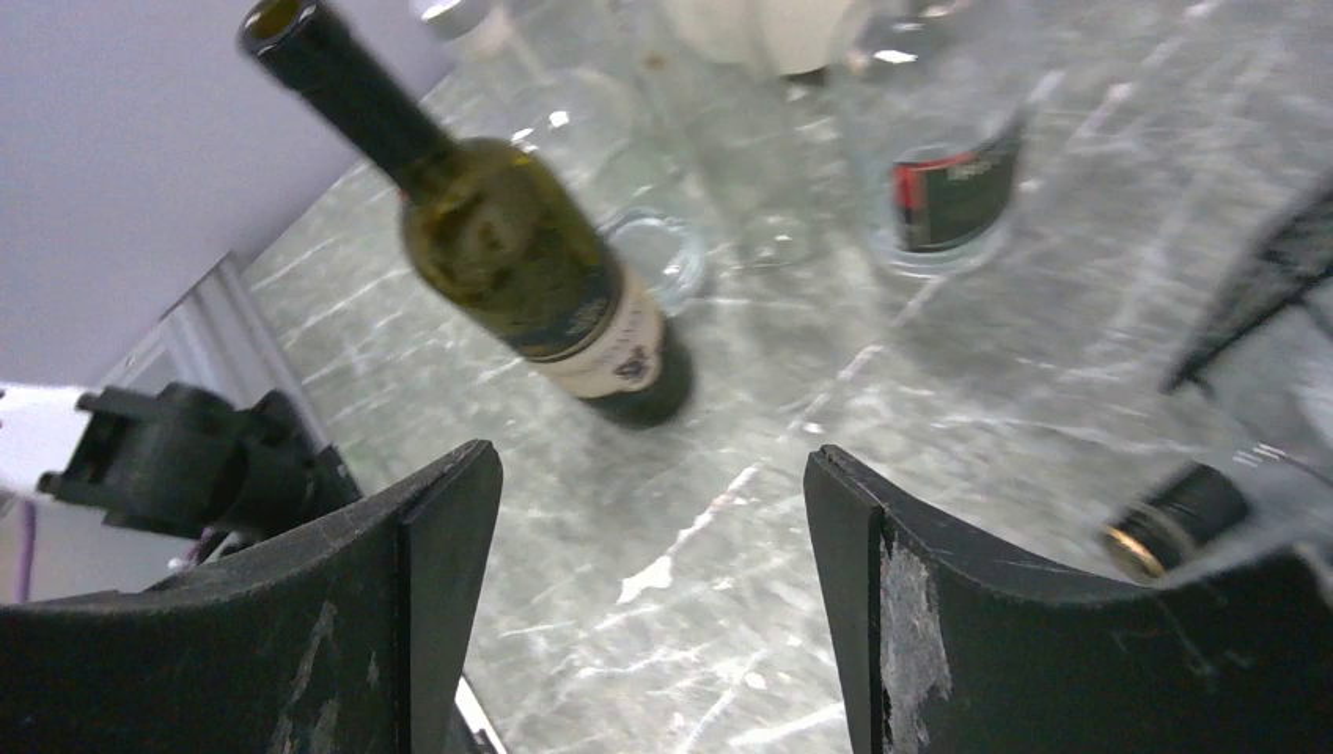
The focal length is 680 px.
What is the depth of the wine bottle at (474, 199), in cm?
27.3
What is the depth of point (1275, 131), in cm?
37.6
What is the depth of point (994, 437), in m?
0.364
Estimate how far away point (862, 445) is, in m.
0.386
